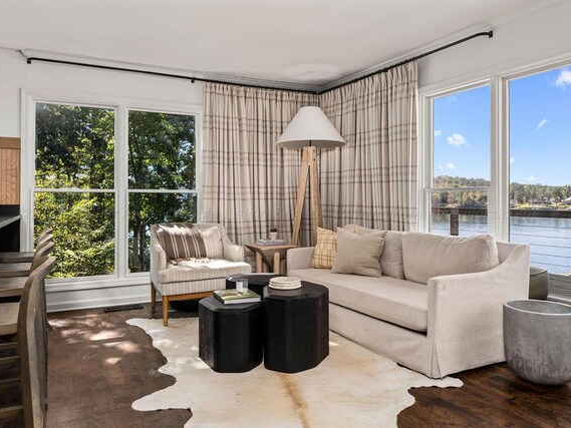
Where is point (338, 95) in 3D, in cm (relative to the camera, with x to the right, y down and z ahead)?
(63, -142, 536)

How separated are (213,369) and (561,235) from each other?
2.74 metres

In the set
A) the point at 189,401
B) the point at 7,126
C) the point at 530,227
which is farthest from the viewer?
the point at 7,126

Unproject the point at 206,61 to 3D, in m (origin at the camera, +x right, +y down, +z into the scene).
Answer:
(-0.83, -1.60, 4.68)

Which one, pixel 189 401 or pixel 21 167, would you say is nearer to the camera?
pixel 189 401

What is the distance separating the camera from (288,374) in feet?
9.27

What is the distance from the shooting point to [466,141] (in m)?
4.14

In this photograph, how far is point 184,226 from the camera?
4.73 meters

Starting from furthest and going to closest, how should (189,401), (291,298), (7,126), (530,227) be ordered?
(7,126) → (530,227) → (291,298) → (189,401)

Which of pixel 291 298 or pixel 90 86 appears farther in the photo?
pixel 90 86

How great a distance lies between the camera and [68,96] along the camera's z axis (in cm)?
452

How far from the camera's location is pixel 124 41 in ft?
13.4

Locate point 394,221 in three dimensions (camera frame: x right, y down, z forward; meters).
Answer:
(1.10, 0.07, 4.53)

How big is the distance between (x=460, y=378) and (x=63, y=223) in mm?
3967

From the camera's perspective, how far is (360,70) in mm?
5059

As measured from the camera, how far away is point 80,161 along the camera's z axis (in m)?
4.69

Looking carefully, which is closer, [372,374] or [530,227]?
[372,374]

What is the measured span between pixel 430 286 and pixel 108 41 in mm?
3483

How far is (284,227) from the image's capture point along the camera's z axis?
5627mm

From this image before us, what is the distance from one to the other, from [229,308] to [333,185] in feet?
9.61

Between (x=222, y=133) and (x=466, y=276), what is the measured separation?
3.25 m

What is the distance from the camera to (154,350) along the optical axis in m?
3.28

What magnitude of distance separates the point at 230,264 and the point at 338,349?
4.64ft
